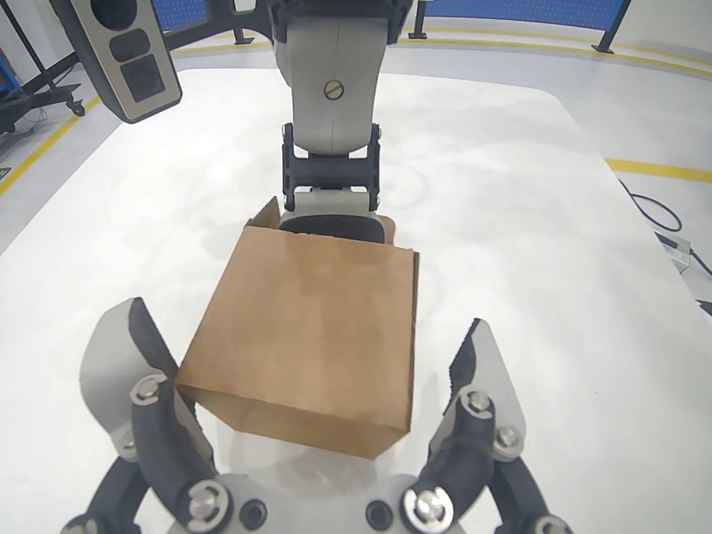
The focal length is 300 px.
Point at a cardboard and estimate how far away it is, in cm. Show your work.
Position in the image: (301, 350)
Edges: (209, 303), (413, 347)
Span in the image = sqrt((413 - 209)**2 + (347 - 303)**2) = 209 px
True span ~ 7.7 cm
Depth = focal length * true span / span in the image = 300 * 7.7 / 209 = 11.1 cm
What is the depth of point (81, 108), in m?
1.82
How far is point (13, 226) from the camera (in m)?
1.25
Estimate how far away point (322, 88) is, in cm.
12.3
